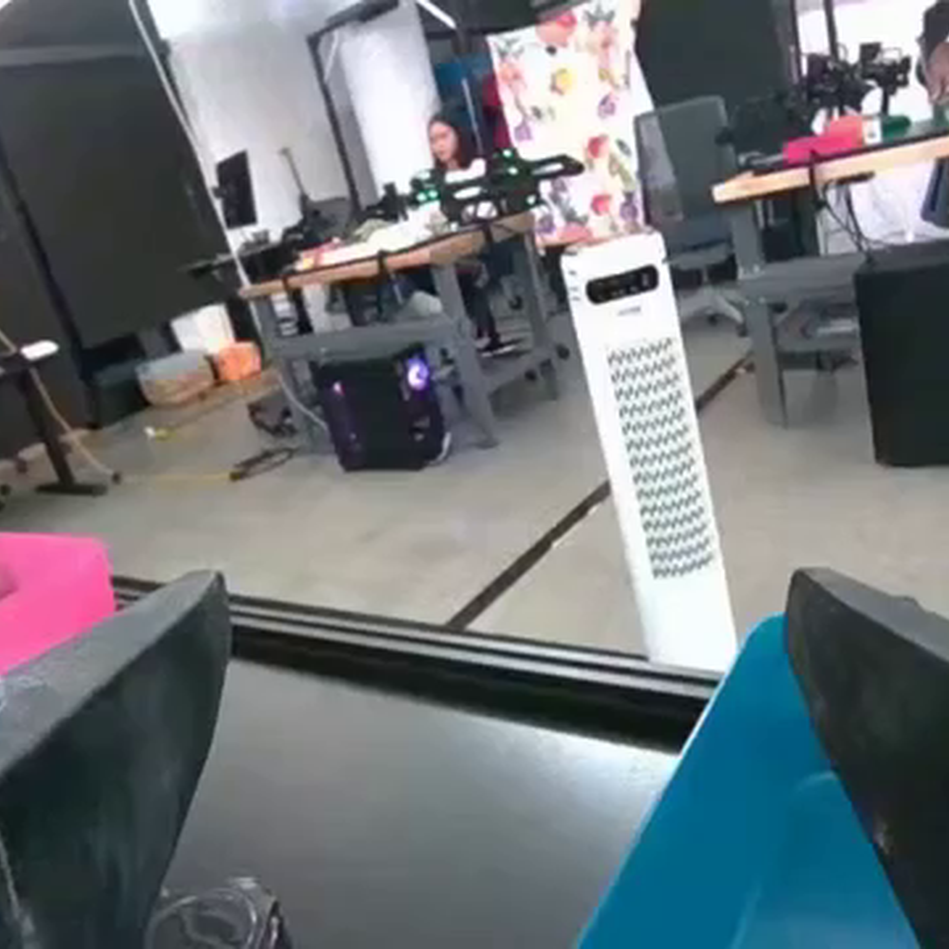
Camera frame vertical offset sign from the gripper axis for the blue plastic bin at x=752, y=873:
down
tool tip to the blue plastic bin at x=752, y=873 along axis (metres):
0.122
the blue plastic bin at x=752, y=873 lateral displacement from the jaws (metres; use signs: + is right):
0.090
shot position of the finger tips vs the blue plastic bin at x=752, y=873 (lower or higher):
higher
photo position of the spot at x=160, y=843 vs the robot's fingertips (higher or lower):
lower
